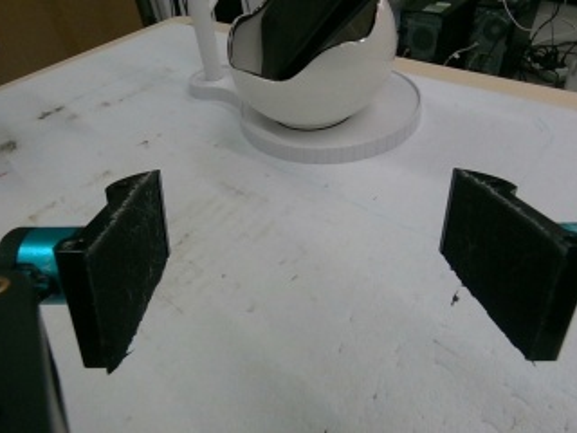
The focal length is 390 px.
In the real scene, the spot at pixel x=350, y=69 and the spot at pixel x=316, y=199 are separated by 9.4 centimeters, point to point.
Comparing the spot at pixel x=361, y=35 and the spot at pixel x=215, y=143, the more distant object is the spot at pixel x=215, y=143.
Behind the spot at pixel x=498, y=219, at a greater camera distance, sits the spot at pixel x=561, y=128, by 22.8 centimeters.
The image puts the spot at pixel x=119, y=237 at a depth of 8.1 centimeters.
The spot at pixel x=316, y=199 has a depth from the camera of 28.8 centimeters.
